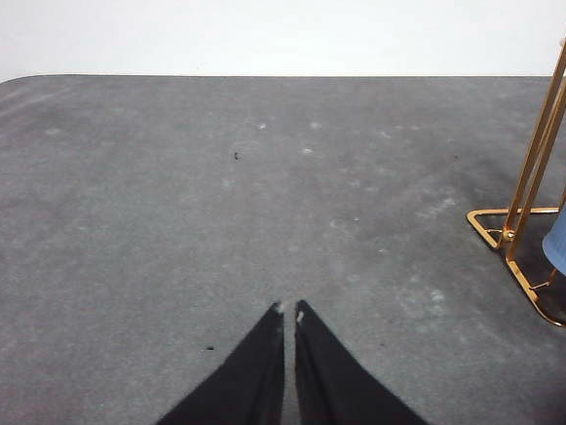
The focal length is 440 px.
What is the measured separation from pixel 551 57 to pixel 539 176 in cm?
53.3

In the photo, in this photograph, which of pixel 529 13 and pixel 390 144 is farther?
pixel 529 13

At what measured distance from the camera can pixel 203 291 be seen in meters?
0.297

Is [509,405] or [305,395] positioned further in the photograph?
[509,405]

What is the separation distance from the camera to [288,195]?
1.315ft

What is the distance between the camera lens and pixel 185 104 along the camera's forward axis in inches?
23.21

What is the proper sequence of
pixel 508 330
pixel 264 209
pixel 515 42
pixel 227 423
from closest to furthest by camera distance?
pixel 227 423, pixel 508 330, pixel 264 209, pixel 515 42

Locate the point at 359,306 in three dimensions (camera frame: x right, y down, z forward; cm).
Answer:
(5.0, 6.1, 28.7)

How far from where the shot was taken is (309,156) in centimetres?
46.8

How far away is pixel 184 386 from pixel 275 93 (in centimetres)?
48.1

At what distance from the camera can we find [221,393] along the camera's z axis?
7.9cm

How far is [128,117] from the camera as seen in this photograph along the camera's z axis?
21.66 inches

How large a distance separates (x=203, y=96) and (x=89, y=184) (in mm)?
253

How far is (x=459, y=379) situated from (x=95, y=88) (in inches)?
23.61

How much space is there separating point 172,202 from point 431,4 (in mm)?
502

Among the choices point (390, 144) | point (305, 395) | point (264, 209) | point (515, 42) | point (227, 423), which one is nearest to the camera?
point (227, 423)

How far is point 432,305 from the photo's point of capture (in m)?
0.288

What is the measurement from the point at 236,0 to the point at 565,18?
19.57 inches

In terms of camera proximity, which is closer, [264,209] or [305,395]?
[305,395]

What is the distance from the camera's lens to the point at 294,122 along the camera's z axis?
0.546 metres

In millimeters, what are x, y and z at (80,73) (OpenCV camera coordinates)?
(-307, -211, 678)

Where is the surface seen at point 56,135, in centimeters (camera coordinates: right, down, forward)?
(-25.4, -8.7, 50.3)

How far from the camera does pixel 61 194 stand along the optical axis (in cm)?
39.8
